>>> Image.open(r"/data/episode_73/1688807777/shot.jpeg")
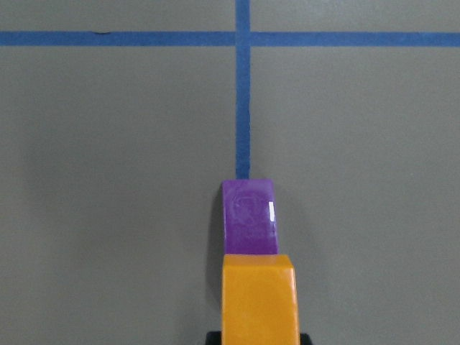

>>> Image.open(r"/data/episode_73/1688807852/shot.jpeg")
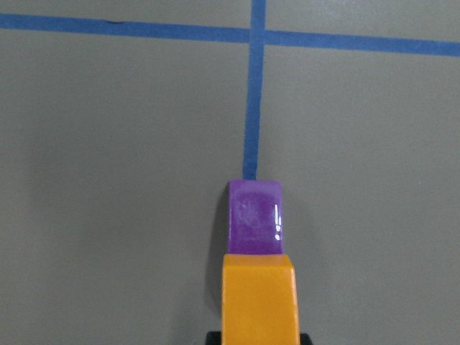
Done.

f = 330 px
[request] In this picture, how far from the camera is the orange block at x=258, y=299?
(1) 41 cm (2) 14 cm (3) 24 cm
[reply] 2
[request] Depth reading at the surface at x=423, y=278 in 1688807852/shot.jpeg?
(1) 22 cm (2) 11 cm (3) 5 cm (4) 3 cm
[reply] 1
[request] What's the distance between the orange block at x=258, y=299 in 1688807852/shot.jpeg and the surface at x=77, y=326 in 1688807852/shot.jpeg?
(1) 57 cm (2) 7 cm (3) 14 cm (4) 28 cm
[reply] 3
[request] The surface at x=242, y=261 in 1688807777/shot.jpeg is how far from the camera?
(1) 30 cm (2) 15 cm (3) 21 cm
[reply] 2
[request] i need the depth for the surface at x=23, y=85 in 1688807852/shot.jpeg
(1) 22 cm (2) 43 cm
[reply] 1
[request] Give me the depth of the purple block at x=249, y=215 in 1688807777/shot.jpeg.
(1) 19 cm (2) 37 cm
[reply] 1
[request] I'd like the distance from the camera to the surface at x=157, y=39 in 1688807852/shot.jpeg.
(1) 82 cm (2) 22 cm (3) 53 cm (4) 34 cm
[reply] 2
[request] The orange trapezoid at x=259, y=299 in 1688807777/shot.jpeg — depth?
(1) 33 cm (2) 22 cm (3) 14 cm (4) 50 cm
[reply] 3
